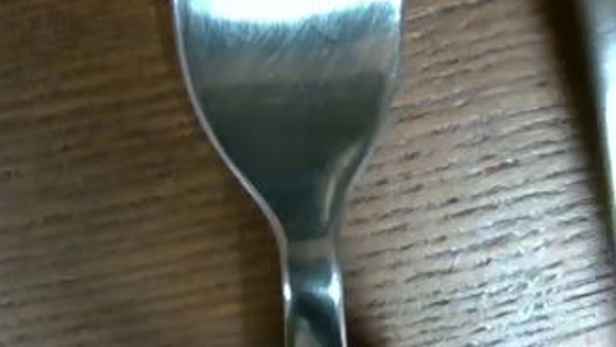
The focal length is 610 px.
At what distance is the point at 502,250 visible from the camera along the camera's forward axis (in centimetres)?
9.0

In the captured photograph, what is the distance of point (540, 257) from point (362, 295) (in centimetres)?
2.8

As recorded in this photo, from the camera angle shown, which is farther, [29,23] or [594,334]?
[594,334]

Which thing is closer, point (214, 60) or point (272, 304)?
point (214, 60)

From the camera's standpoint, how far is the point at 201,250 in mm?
85

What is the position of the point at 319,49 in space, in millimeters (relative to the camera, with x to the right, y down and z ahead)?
(1, -13, 67)

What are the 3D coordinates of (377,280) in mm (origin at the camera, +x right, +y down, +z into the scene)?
(10, 16, 89)

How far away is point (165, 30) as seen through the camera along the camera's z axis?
0.074 metres

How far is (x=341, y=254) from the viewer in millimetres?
80

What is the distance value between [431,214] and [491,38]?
2.5cm

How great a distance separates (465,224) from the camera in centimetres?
8.8

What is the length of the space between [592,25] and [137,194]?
63 mm

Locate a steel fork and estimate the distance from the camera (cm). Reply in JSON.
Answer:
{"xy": [287, 55], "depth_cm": 6.7}

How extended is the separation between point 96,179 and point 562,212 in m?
0.066

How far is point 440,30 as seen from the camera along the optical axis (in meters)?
0.077

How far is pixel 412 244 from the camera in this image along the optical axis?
88 millimetres

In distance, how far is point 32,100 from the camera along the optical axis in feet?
0.246
